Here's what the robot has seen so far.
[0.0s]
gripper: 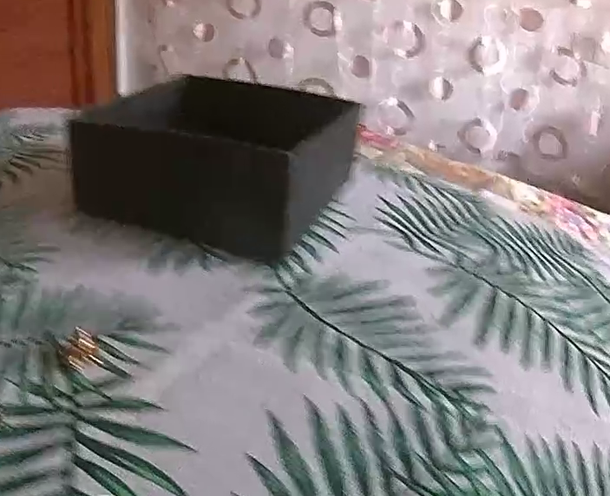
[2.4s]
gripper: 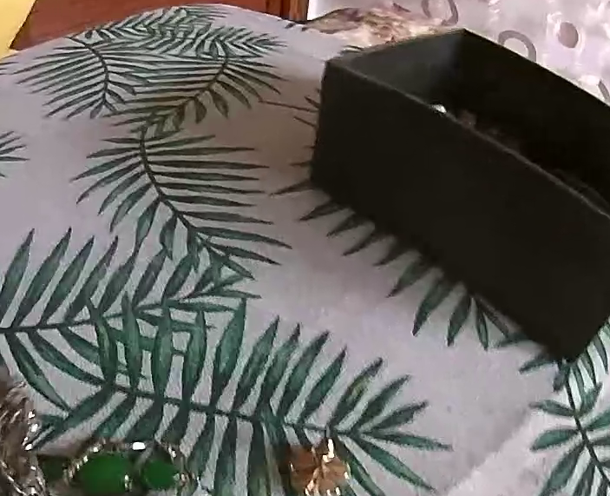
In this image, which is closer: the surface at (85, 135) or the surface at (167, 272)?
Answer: surface at (167, 272)
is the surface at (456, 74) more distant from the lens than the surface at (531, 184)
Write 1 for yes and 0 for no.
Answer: 1
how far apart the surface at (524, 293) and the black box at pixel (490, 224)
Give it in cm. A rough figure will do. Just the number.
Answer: 3
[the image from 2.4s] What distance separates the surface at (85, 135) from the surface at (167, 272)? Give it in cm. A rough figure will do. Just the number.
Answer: 11
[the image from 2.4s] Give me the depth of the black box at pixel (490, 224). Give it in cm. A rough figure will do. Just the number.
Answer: 18
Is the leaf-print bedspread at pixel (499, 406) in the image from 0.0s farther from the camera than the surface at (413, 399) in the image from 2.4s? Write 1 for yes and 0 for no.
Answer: 1
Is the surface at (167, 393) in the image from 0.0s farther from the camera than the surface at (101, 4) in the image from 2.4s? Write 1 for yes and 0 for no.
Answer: 0
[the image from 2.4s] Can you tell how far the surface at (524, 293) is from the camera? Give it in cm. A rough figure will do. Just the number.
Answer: 18
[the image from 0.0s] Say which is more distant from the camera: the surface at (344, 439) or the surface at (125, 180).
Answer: surface at (125, 180)
